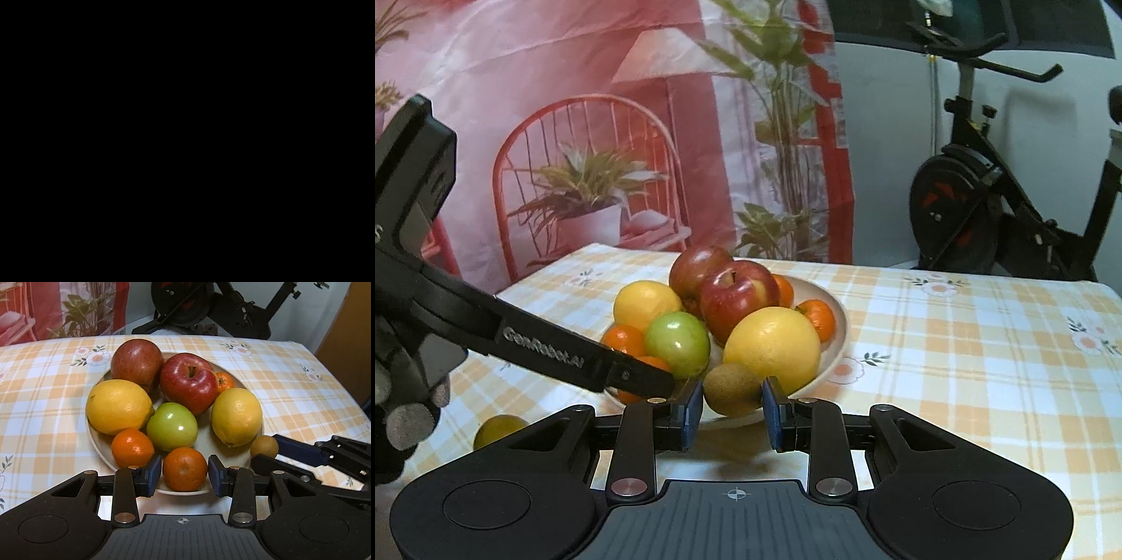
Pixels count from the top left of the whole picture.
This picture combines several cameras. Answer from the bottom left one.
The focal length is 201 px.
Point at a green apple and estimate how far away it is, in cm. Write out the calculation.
Location: (172, 427)
Edges: (160, 450), (186, 408)
Size in the image = sqrt((186 - 160)^2 + (450 - 408)^2) = 49 px
Physical size ≈ 4.5 cm
Depth = focal length * physical size / size in the image = 201 * 4.5 / 49 = 18.5 cm
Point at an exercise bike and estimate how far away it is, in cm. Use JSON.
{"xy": [214, 292], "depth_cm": 102.6}
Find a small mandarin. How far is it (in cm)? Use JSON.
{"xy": [224, 382], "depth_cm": 24.3}
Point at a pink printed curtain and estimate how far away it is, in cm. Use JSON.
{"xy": [40, 284], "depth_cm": 38.1}
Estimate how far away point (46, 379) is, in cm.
23.6
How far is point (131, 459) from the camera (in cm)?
15.6
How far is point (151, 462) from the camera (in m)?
0.126
